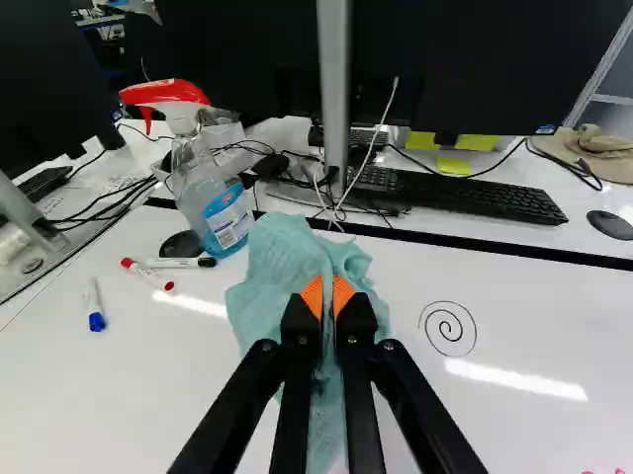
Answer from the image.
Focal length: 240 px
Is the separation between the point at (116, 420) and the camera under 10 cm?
no
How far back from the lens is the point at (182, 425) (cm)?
25.7 cm
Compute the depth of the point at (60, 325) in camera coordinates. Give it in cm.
34.3 cm
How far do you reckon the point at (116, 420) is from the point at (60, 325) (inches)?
7.8 in
